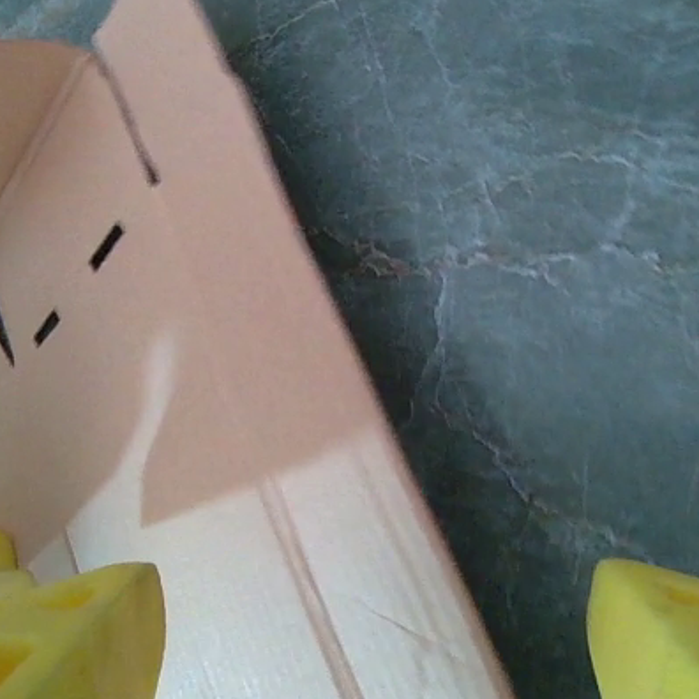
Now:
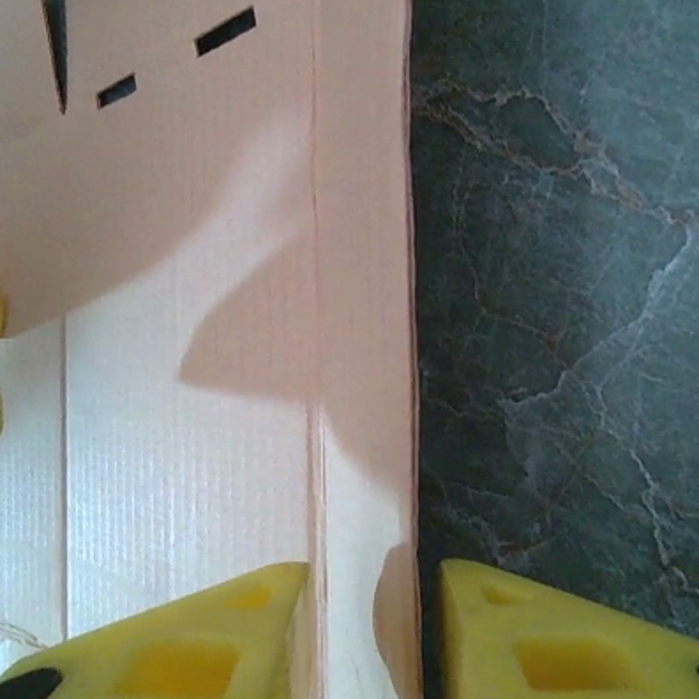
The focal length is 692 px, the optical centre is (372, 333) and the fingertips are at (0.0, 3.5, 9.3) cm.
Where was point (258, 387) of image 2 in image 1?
[208, 494]
